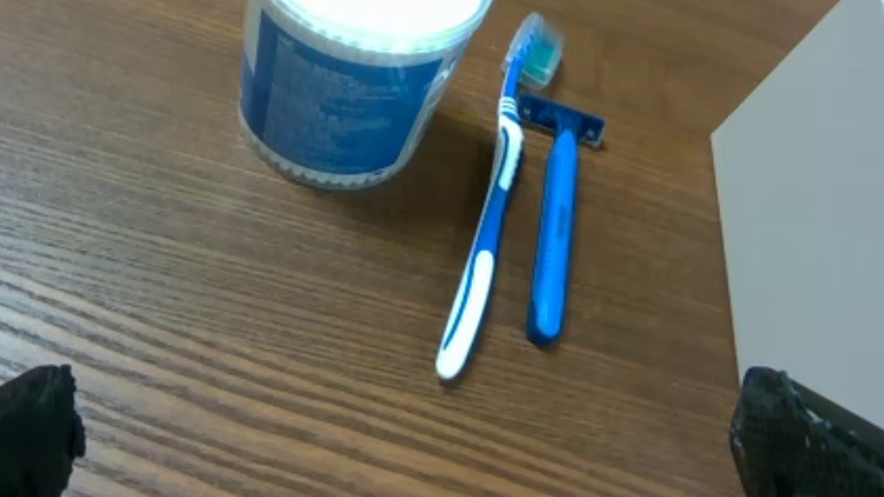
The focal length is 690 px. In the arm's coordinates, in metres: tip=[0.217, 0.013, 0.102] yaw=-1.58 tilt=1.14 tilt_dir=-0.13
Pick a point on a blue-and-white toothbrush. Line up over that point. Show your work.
Blue-and-white toothbrush: pixel (537, 43)
Going straight down, the gripper lands: below the image
Error right in the image ≈ 0.093 m
Error up in the image ≈ 0.221 m
Image right, in the arm's axes = (cos(yaw), sin(yaw)) = (cos(-1.58), sin(-1.58)) = (-0.009, -1.000)
Image up, in the arm's axes = (-sin(yaw), cos(yaw)) = (1.000, -0.009)
Move = error right × image right + error up × image up = 0.093 × (-0.009, -1.000) + 0.221 × (1.000, -0.009) = (0.220, -0.095) m
Target = tip + move = (0.217, 0.013) + (0.220, -0.095) = (0.437, -0.082) m
Length of the move = √(0.220² + (-0.095)²) = 0.240 m
Lined up before the move (within 0.02 m)? 0.240 ≥ 0.02, so no
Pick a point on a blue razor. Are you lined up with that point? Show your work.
Blue razor: pixel (579, 127)
Going straight down, the gripper lands: below the image
Error right in the image ≈ 0.108 m
Error up in the image ≈ 0.171 m
Image right, in the arm's axes = (cos(yaw), sin(yaw)) = (cos(-1.58), sin(-1.58)) = (-0.009, -1.000)
Image up, in the arm's axes = (-sin(yaw), cos(yaw)) = (1.000, -0.009)
Move = error right × image right + error up × image up = 0.108 × (-0.009, -1.000) + 0.171 × (1.000, -0.009) = (0.170, -0.110) m
Target = tip + move = (0.217, 0.013) + (0.170, -0.110) = (0.387, -0.097) m
Length of the move = √(0.170² + (-0.110)²) = 0.202 m
Lined up (within 0.02 m)? 0.202 ≥ 0.02, so no
